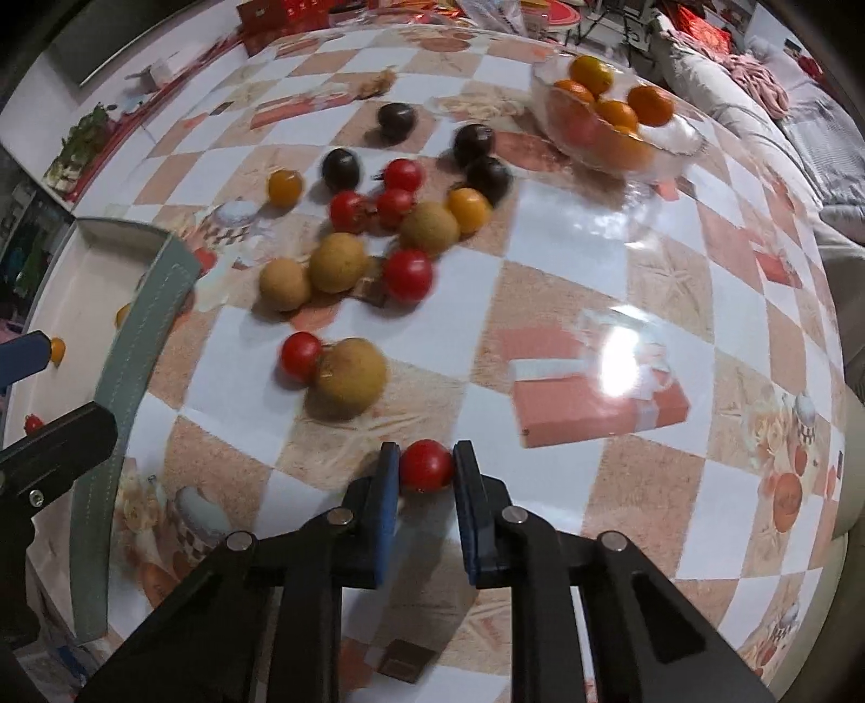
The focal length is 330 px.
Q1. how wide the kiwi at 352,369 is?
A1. The true width of the kiwi at 352,369 is 0.026 metres.

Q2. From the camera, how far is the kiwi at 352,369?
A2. The distance from the camera to the kiwi at 352,369 is 0.115 metres.

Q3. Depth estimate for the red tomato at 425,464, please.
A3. Seen from the camera, the red tomato at 425,464 lies at a depth of 0.111 metres.

